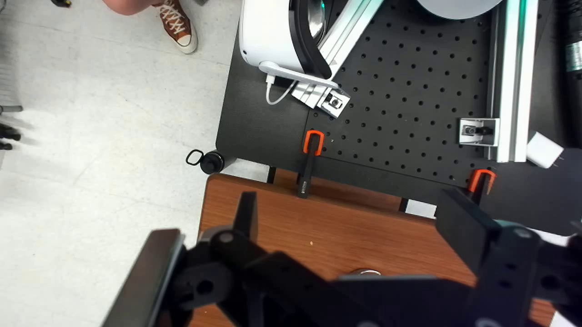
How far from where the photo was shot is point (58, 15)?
125.0 centimetres

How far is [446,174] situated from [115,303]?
20.69 inches

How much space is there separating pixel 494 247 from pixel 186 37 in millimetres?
1217

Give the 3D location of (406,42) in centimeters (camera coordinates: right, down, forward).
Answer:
(17.2, -18.3, 49.8)

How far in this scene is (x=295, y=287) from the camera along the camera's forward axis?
0.275ft

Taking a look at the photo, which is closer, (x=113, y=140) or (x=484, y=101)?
(x=484, y=101)

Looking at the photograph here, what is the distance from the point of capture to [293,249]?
553 millimetres

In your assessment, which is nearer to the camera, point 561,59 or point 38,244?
point 561,59

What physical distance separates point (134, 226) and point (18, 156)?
549 millimetres

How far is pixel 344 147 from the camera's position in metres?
0.533

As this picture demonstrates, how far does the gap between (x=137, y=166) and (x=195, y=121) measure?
30.6 cm

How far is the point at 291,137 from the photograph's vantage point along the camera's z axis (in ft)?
1.787

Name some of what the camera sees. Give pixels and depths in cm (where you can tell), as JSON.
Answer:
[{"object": "thin shiny curve", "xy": [367, 272]}, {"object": "pale floor", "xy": [122, 146], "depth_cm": 132.8}, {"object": "white headset", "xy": [270, 34], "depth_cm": 39.9}]

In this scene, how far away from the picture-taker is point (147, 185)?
4.425 feet

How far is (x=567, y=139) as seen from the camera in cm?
50.3

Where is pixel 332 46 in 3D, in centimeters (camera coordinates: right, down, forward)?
(6.1, -17.5, 49.4)

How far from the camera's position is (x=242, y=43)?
0.420m

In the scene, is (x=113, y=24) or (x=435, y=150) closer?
(x=435, y=150)
